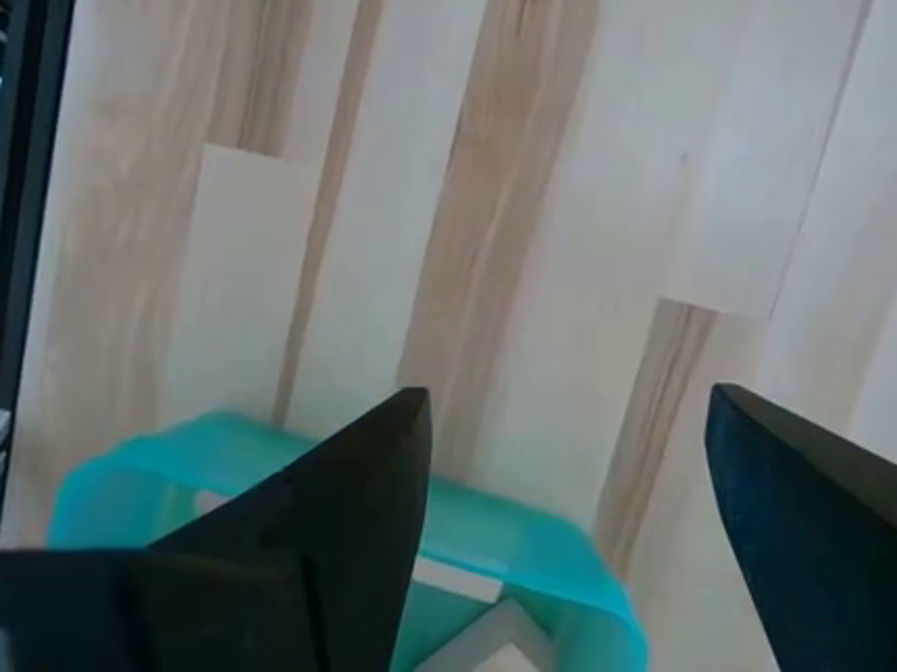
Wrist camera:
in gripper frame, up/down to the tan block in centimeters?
15.8 cm down
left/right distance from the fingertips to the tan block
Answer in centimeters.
1.9 cm to the left
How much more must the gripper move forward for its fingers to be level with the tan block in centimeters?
10.3 cm
